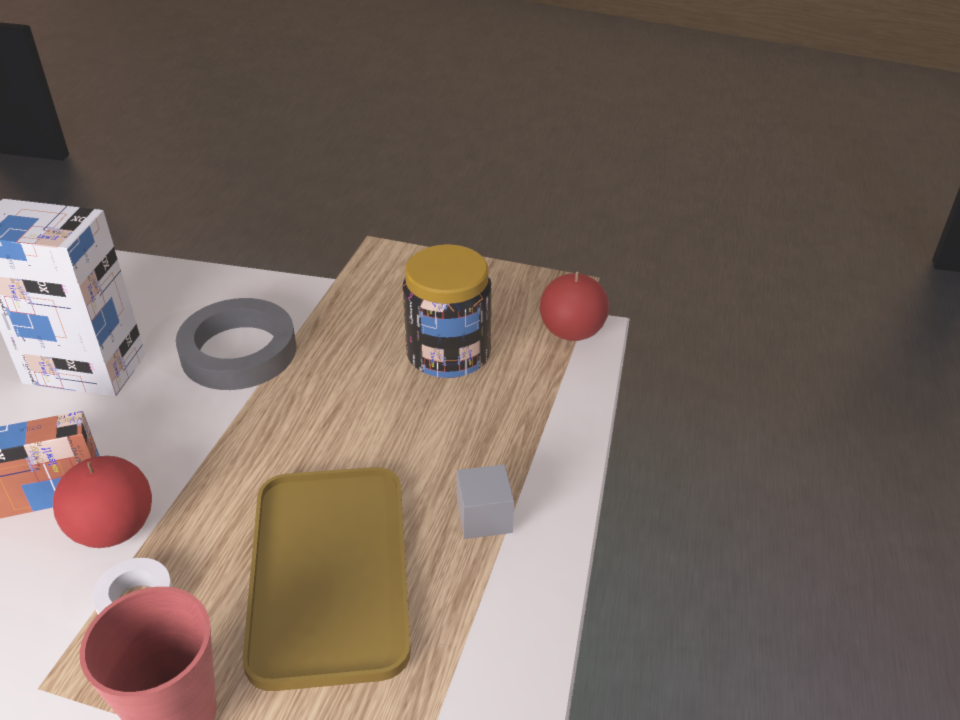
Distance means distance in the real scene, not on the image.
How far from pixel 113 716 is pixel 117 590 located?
9.8 centimetres

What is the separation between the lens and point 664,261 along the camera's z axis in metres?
2.263

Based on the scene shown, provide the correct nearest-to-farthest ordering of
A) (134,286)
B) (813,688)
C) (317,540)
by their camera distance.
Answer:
(317,540)
(134,286)
(813,688)

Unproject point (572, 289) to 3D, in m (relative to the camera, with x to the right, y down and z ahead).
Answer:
(0.087, -0.066, 0.895)

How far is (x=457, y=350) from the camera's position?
861mm

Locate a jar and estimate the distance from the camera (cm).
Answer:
[447,311], 83.1 cm

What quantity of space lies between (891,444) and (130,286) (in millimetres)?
1423

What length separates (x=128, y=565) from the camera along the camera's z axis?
702mm

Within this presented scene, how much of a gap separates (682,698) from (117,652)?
1010 mm

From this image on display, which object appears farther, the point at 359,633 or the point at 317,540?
the point at 317,540

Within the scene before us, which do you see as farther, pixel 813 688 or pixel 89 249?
pixel 813 688

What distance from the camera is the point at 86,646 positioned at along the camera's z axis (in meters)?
0.573

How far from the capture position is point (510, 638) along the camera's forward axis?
0.678m

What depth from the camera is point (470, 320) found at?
2.771 ft

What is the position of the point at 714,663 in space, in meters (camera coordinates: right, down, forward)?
(0.357, 0.463, 1.451)

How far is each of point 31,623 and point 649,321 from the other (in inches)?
62.56

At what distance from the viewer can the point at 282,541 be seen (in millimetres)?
739

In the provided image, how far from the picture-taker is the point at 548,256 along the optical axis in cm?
227.7
